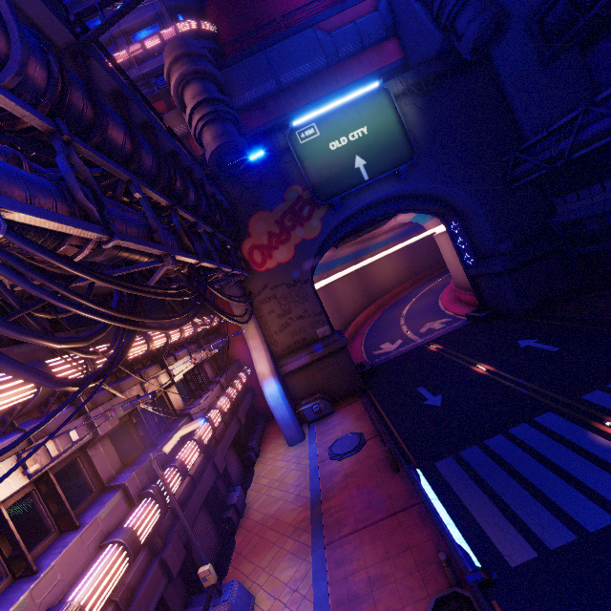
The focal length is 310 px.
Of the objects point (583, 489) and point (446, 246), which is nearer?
point (583, 489)

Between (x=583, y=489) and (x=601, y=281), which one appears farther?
(x=601, y=281)

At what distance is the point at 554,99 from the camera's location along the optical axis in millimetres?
19453

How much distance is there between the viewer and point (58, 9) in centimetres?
628

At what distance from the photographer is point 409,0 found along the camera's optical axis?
20141 mm

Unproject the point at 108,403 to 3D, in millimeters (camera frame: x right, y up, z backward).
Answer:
(-6095, -3025, -9445)

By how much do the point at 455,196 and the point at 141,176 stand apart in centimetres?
2115

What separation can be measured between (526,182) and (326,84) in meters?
16.3

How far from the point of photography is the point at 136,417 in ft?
38.1

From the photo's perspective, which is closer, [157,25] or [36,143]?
[36,143]

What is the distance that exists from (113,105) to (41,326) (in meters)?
6.80

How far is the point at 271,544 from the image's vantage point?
11.6m

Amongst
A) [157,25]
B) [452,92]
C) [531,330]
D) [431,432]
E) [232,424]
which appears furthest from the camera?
[157,25]

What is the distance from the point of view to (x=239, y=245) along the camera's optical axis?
854 inches

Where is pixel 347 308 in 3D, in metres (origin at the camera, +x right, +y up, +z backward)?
(6.00, -0.48, -44.16)

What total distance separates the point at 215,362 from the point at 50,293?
56.0 feet

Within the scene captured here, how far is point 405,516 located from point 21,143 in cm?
1471

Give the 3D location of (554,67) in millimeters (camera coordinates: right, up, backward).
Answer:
(15480, 14826, -19016)

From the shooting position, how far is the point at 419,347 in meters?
25.6

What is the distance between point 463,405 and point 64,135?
17414mm

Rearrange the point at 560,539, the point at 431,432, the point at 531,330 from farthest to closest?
the point at 531,330
the point at 431,432
the point at 560,539

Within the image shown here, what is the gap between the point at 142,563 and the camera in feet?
28.2

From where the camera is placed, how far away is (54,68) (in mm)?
5621
